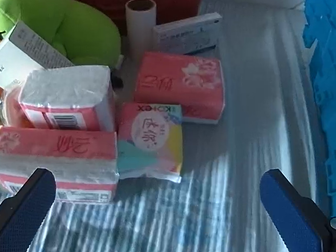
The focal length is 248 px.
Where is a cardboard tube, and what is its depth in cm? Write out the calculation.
Location: (141, 21)
Endpoints: (126, 28), (155, 26)
Size in the image = sqrt((155 - 126)^2 + (28 - 26)^2) = 29 px
Physical size: about 4.3 cm
Depth = focal length * physical size / size in the image = 248 * 4.3 / 29 = 36.8 cm
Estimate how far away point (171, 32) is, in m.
0.36
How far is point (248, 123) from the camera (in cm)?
33.4
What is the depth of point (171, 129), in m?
0.28
